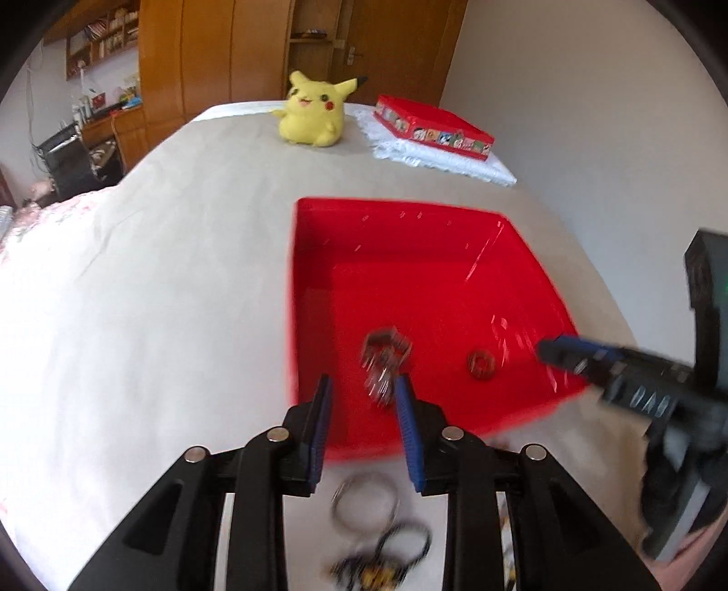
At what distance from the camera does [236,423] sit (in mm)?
186

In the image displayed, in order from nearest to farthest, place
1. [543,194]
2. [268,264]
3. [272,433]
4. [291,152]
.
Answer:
[272,433], [268,264], [291,152], [543,194]

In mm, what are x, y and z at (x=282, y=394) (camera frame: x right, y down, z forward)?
(-65, 68, 207)

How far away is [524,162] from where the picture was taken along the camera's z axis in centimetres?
117.2

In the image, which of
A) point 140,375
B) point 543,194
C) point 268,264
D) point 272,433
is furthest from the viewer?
point 543,194

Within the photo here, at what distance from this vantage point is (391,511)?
0.165 meters

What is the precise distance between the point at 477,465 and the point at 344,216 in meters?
0.264

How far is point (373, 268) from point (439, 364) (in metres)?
0.126

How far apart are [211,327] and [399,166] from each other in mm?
439

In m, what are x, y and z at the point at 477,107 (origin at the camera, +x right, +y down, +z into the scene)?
(0.804, -1.442, 1.482)

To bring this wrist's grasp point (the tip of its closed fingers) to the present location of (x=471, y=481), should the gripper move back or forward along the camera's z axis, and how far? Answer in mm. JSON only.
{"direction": "back", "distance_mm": 73}

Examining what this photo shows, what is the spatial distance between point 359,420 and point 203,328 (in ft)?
0.531

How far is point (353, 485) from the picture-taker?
6.88 inches

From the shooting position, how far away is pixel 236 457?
2.78 inches

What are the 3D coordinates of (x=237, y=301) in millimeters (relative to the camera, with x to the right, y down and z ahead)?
(-122, -8, 250)

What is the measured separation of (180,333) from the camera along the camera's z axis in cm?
21.9

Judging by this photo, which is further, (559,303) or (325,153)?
(325,153)

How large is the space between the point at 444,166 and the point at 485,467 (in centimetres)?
58.2

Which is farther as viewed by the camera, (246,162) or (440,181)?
(440,181)

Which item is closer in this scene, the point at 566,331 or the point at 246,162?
the point at 566,331

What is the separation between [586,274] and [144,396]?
2.183 ft

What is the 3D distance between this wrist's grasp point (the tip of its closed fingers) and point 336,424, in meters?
0.092

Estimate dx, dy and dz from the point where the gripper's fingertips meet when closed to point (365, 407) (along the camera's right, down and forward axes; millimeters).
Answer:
(1, 43, 84)

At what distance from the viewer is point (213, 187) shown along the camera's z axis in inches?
14.14

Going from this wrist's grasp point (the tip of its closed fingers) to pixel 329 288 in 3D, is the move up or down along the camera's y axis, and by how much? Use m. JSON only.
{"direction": "up", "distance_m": 0.055}

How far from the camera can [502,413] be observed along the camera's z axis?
8.86 inches

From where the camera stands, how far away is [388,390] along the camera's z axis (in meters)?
0.203
